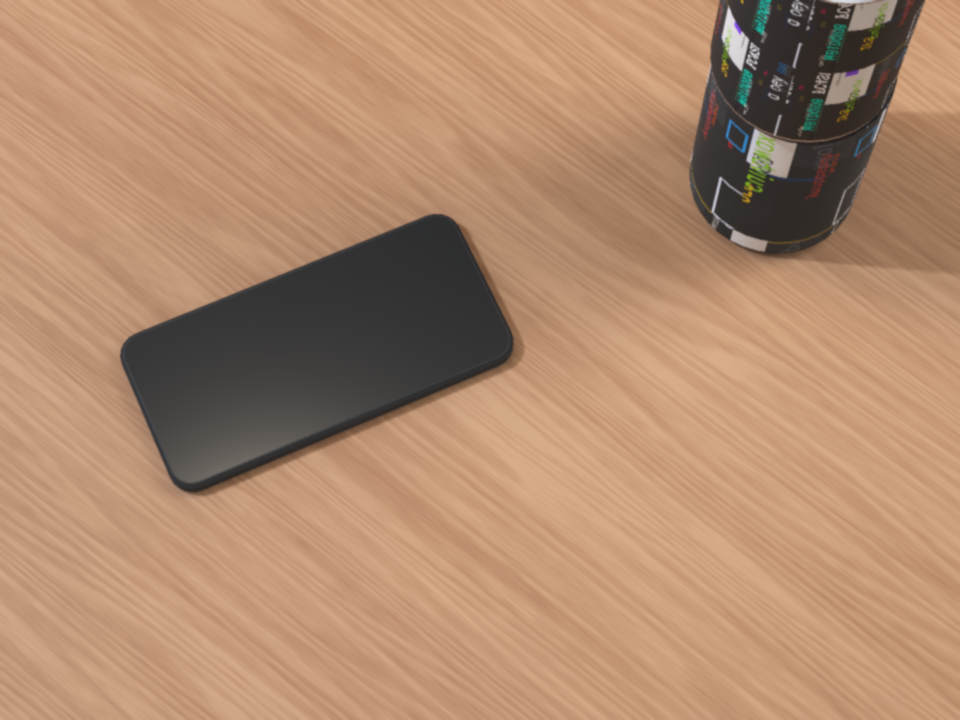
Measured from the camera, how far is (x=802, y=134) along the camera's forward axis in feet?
2.798

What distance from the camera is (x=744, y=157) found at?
0.895m

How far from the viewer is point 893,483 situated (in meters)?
0.925

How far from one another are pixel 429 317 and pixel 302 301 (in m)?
0.055

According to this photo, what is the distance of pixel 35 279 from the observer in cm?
95.8

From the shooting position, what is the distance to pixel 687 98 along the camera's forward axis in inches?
39.17

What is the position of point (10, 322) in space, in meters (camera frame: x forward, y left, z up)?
(0.950, 0.203, 0.016)

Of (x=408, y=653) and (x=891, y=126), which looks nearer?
(x=408, y=653)

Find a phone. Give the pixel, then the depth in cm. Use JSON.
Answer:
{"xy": [315, 352], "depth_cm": 93.7}

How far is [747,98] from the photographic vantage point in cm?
84.7

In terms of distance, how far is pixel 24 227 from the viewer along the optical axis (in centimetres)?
96.7

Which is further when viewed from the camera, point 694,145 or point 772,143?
point 694,145

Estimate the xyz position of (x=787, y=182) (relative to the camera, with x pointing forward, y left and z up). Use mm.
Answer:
(899, -126, 73)

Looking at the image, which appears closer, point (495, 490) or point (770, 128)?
point (770, 128)

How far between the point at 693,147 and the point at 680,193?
23mm

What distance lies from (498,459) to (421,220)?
0.372 feet

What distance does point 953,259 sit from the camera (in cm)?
96.5

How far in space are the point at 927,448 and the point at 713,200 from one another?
5.49 inches
